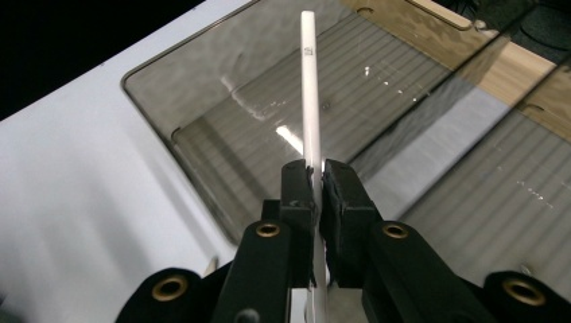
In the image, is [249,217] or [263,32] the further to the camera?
[263,32]

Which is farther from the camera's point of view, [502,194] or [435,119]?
[435,119]

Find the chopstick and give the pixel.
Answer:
[309, 86]

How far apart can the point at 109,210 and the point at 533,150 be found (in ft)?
1.155

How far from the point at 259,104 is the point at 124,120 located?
13.7 cm

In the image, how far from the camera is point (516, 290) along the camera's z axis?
0.179 feet

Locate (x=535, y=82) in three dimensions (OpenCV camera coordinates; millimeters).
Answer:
(197, -62, 229)

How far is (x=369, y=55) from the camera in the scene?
11.45 inches

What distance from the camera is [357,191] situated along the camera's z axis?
8.1 centimetres

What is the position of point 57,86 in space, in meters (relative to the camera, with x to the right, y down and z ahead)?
(-0.262, -0.086, 0.334)

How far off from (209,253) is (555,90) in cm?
29.3

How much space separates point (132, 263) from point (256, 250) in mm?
209

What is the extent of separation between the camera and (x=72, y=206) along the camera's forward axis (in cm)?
25.5

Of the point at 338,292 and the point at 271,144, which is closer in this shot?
the point at 338,292

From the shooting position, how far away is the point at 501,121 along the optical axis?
0.801ft

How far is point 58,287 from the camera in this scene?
0.225 metres

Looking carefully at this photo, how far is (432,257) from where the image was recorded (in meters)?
0.059

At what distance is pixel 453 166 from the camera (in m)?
0.232
